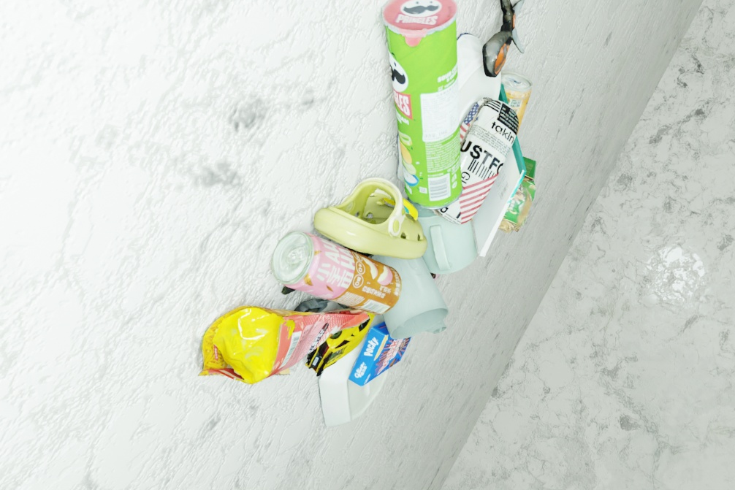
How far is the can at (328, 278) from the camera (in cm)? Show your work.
Opposite edges: (274, 251), (400, 292)
Actual size ≈ 14.1 cm
Size in pixels = √((400 − 274)² + (292 − 251)²) = 133 px
Focal length ≈ 670 px
Distance from the camera = focal length × actual size / size in pixels = 670 × 14.1 / 133 = 71.0 cm
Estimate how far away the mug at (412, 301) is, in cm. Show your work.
Opposite edges: (389, 256), (402, 338)
Actual size ≈ 11.3 cm
Size in pixels = √((402 − 389)² + (338 − 256)²) = 83 px
Distance from the camera = focal length × actual size / size in pixels = 670 × 11.3 / 83 = 91.2 cm
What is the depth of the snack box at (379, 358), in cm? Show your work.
Opposite edges: (384, 322), (354, 383)
Actual size ≈ 10.0 cm
Size in pixels = √((384 − 354)² + (383 − 322)²) = 68 px
Distance from the camera = focal length × actual size / size in pixels = 670 × 10.0 / 68 = 98.5 cm
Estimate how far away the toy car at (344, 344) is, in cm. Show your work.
Opposite edges: (308, 367), (374, 316)
Actual size ≈ 11.2 cm
Size in pixels = √((374 − 308)² + (367 − 316)²) = 83 px
Distance from the camera = focal length × actual size / size in pixels = 670 × 11.2 / 83 = 90.4 cm
